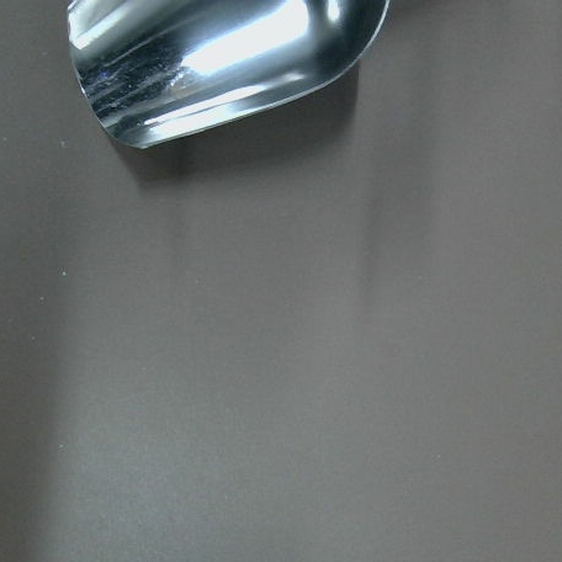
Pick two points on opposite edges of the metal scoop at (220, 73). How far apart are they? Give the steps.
Real size ≈ 12.3 cm
Endpoints: (78, 73), (342, 73)
Size in pixels = 342 - 78 = 264 px
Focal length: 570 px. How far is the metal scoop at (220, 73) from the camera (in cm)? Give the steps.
Distance from the camera = focal length * real size / size in pixels = 570 * 12.3 / 264 = 26.6 cm
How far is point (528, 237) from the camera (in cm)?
30.6
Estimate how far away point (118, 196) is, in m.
0.283
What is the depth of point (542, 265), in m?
0.308
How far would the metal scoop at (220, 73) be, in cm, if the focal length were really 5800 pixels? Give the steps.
Distance from the camera = focal length * real size / size in pixels = 5800 * 12.3 / 264 = 270.2 cm
